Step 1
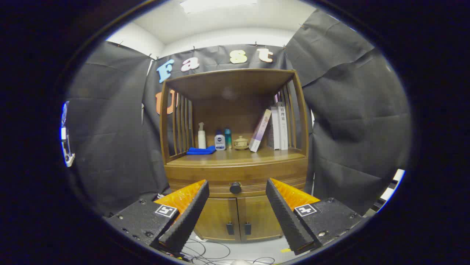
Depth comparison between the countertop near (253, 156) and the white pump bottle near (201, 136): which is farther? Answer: The white pump bottle is further.
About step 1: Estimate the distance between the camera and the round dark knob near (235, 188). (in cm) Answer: Estimated at 32.7 cm.
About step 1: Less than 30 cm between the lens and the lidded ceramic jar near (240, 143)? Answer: no
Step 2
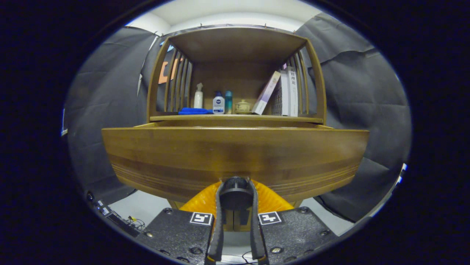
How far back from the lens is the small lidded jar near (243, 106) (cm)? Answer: Maybe 54.3 cm.
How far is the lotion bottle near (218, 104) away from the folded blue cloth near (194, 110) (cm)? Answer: approx 14.3 cm
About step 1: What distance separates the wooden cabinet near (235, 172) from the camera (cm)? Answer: Looks like 36.8 cm.
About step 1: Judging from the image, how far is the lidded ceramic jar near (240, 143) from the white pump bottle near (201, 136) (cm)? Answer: Around 23.5 cm, point to point.
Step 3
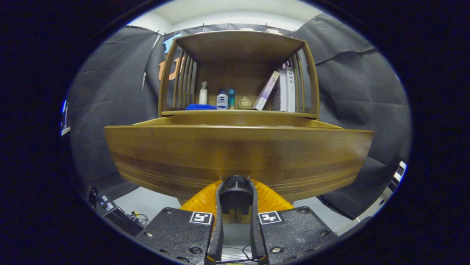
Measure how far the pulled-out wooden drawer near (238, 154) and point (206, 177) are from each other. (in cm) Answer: It's about 5.6 cm.
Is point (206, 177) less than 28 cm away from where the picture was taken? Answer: yes
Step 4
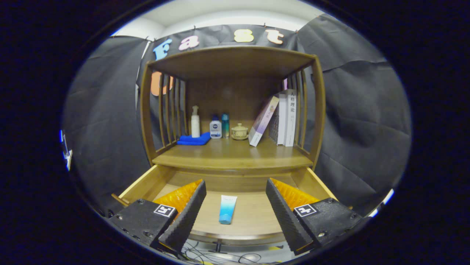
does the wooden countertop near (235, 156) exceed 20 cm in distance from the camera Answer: yes
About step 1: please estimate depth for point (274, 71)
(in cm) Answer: Approximately 39.1 cm.
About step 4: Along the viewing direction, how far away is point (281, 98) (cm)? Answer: Somewhere near 43.8 cm.
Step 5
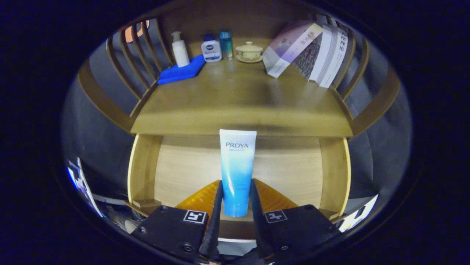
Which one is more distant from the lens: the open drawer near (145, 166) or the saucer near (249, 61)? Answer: The more distant is the saucer.
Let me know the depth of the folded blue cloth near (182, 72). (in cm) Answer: The depth is 27.0 cm.
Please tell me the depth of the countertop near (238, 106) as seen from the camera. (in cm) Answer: It's about 21.9 cm away.
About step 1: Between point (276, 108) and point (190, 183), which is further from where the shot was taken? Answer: That would be point (276, 108).
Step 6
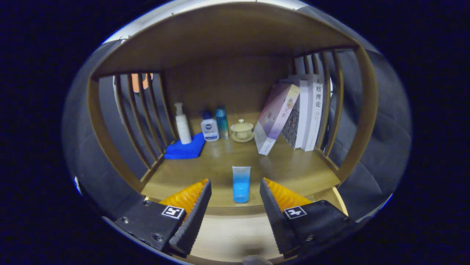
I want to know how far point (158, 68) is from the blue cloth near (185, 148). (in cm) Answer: It's about 35.7 cm.
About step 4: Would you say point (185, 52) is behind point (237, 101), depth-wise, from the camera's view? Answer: no
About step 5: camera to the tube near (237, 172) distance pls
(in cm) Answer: The tube near (237, 172) sits about 12.0 cm away.
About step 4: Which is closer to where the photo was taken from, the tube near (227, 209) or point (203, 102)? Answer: The tube near (227, 209), it seems.
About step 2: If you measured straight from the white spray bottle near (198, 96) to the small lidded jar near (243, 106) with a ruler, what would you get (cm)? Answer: Somewhere around 23.7 cm.
